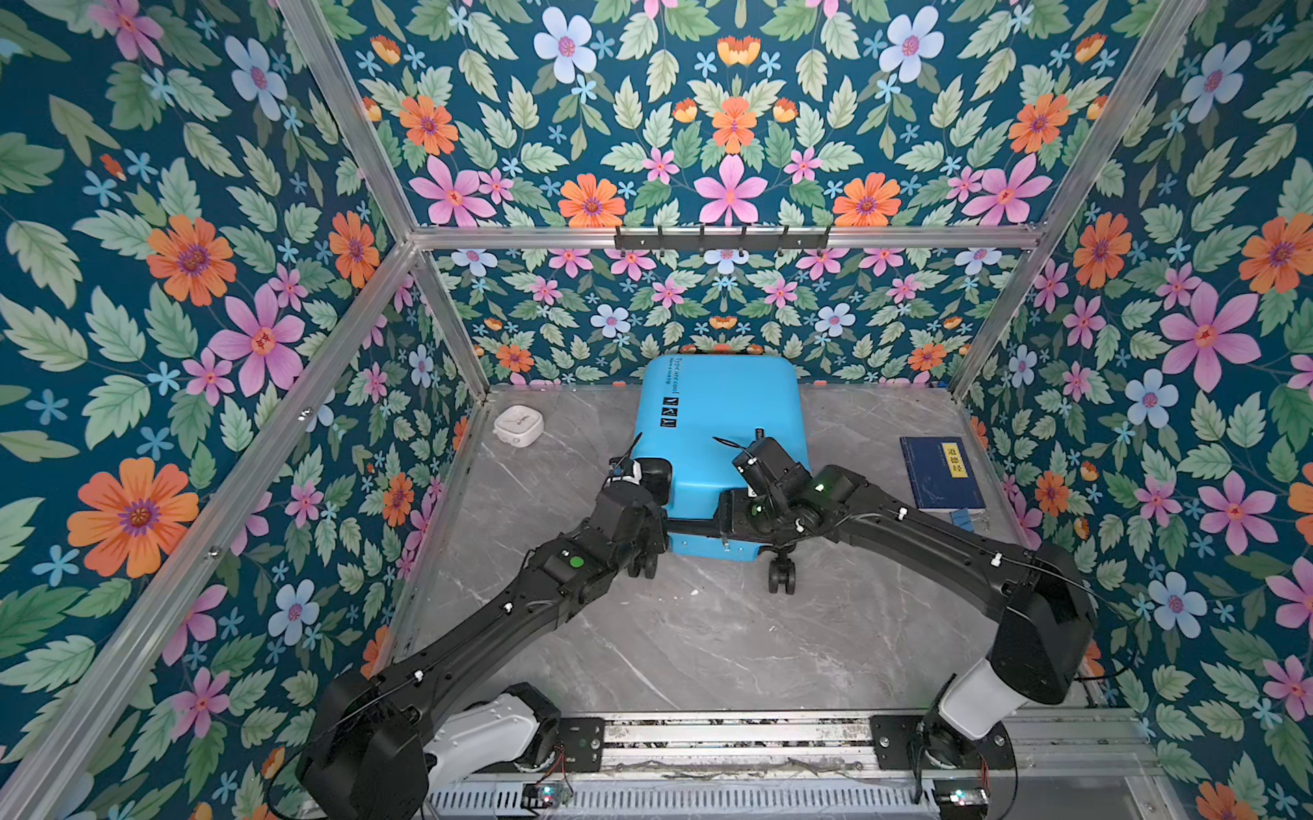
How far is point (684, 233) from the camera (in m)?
0.944
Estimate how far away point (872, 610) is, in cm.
88.4
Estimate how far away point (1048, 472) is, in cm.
96.8
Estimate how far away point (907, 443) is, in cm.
110.4
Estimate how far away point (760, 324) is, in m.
1.130
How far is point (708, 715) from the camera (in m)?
0.785
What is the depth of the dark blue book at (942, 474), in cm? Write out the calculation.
Real size ~ 13.5 cm
Opposite edges: (912, 482), (972, 467)
Apparent size = sqrt((972 - 912)**2 + (482 - 467)**2) = 62 px
Focal length ~ 500 px
Depth = focal length * real size / apparent size = 500 * 13.5 / 62 = 108.9 cm
